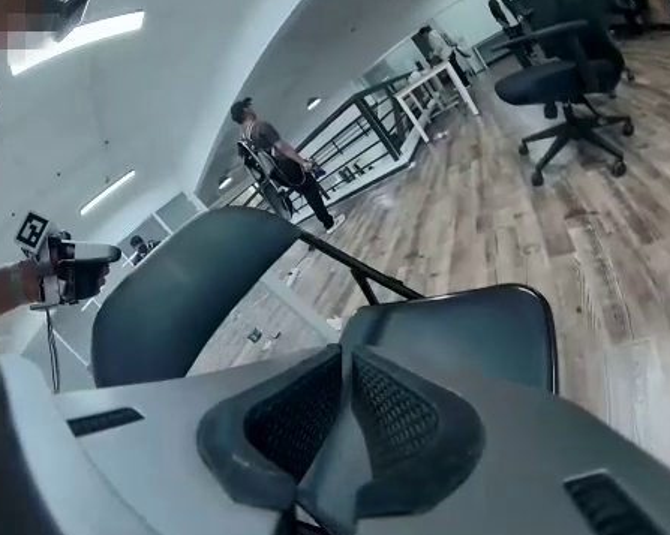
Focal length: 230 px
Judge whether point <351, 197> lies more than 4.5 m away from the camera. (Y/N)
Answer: N
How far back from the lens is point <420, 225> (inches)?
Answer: 53.4 in
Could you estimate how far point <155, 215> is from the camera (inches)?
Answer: 158.8 in
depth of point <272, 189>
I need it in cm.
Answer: 208.3 cm
